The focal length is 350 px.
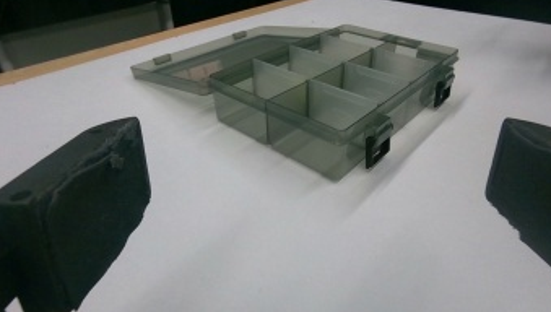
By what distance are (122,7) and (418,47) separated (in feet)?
6.424

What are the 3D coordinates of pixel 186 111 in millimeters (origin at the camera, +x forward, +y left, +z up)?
(322, 80, 41)

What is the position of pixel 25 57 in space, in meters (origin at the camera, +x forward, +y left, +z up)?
(1.553, 1.078, 0.425)

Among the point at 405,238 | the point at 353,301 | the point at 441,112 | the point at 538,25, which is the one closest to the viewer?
the point at 353,301

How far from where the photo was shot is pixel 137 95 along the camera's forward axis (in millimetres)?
349

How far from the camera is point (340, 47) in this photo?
353 mm

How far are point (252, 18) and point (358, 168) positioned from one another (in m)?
0.415

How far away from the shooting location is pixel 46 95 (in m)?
0.352

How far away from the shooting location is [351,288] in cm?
17.1

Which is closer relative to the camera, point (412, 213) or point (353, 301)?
point (353, 301)

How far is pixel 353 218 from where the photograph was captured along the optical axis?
20.8cm

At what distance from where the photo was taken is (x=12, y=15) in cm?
154.5

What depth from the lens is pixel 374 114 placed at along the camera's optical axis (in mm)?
231

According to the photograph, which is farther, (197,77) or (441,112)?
(197,77)

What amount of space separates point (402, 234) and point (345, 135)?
0.066 meters

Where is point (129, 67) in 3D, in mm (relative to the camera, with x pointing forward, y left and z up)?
(409, 167, 102)

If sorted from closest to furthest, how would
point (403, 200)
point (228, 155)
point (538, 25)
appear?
point (403, 200), point (228, 155), point (538, 25)

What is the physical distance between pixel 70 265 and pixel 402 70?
1.017ft

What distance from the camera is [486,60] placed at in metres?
0.407

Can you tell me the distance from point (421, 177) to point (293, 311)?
0.428 feet

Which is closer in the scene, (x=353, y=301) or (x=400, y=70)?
(x=353, y=301)

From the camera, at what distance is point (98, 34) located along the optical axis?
5.715 feet

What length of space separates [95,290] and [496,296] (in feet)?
0.630
